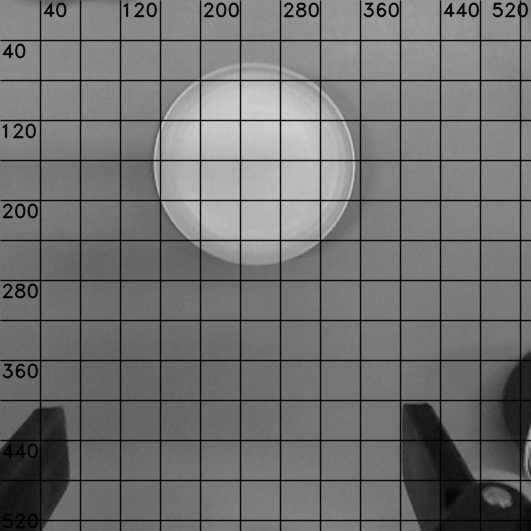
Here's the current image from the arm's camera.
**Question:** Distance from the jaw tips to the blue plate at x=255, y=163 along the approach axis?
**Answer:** 16.8 inches

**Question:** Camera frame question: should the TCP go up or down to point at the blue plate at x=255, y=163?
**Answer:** Up

